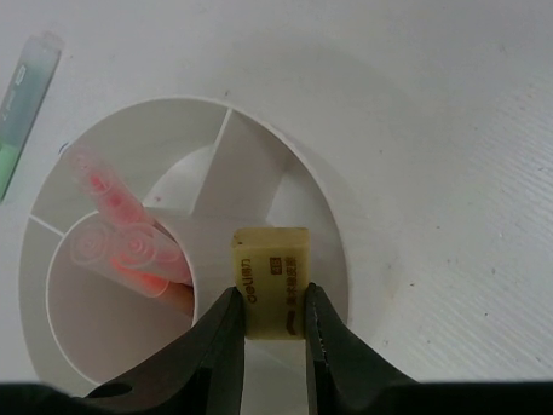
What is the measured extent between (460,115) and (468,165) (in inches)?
0.97

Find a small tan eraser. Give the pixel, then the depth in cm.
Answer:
(272,281), 13.4 cm

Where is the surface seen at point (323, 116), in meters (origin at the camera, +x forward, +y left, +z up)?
(0.257, -0.025, 0.048)

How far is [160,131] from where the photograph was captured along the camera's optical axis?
21.2 centimetres

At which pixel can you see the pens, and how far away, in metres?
[122, 238], 0.137 metres

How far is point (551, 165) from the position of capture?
21.5cm

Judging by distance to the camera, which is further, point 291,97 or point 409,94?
point 291,97

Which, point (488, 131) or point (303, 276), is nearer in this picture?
point (303, 276)

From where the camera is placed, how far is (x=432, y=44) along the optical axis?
0.782 ft

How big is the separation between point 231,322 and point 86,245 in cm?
7.2

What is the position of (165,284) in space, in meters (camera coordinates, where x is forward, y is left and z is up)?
(0.157, 0.036, -0.026)

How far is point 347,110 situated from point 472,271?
0.103 metres

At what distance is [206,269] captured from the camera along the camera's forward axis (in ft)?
0.490

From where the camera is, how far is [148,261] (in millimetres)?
138

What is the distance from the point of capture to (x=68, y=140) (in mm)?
322

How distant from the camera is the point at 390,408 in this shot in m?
0.037

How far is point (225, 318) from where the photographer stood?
0.113m

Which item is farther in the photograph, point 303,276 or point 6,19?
point 6,19

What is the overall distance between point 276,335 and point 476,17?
18.5 centimetres
